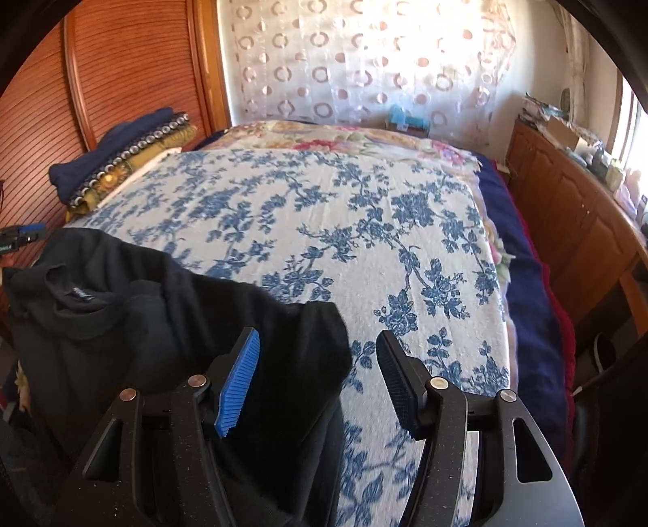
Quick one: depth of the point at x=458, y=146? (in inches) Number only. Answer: 61.4
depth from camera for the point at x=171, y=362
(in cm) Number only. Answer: 11.8
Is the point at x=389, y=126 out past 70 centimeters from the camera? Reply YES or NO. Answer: YES
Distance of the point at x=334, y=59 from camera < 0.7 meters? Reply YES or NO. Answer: NO
